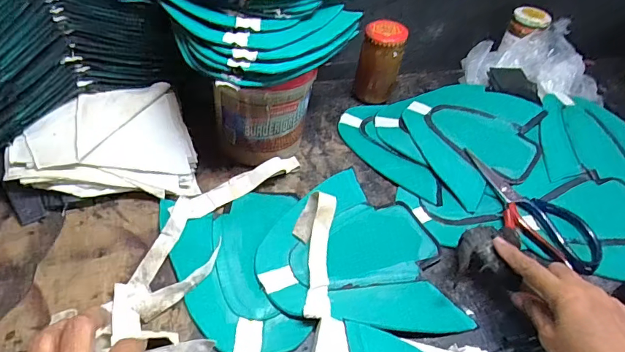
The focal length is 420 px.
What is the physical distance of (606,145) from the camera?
601mm

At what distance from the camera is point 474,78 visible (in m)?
0.698

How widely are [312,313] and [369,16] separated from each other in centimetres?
49.1

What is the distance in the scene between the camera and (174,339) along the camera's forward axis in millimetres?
353

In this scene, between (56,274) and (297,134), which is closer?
(56,274)

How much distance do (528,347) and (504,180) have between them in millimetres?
207

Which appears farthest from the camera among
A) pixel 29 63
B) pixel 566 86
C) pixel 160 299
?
pixel 566 86

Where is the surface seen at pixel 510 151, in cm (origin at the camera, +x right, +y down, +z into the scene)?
(26.2, -3.2, 56.4)

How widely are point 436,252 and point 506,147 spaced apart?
0.682 feet

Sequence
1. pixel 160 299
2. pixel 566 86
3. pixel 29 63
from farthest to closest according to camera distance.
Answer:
pixel 566 86, pixel 29 63, pixel 160 299

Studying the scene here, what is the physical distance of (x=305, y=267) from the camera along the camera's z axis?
1.373 feet

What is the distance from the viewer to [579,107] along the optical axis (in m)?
0.639

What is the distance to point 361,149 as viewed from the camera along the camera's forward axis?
580 mm

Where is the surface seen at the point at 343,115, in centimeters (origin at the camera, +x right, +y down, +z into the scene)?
(4.5, -8.8, 61.8)

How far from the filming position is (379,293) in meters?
0.411

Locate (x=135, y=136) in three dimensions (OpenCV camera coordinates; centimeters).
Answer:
(-19.2, -4.3, 46.1)

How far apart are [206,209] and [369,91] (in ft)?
1.019

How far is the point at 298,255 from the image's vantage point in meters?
0.429

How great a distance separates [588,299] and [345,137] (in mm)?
343

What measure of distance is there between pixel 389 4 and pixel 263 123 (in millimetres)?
341

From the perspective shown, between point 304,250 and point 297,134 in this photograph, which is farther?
point 297,134

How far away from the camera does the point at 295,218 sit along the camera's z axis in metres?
0.467
